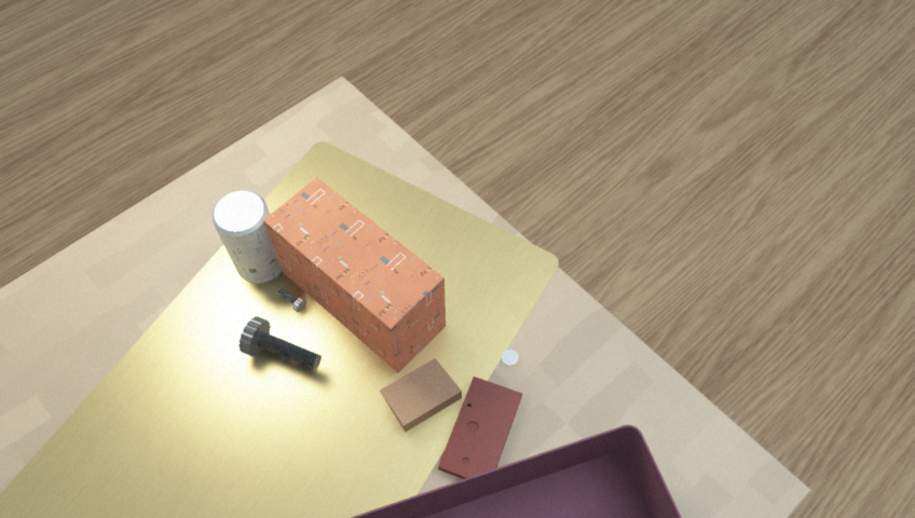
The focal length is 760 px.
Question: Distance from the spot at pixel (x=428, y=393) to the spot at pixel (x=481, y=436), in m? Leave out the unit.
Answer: 0.08

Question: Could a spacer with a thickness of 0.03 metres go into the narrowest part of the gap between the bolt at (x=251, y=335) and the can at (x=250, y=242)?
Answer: Yes

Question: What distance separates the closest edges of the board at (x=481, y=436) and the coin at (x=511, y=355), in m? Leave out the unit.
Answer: 0.03

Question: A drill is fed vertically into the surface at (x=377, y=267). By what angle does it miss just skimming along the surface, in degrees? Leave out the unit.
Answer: 90

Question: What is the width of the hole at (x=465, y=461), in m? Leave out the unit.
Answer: 0.01

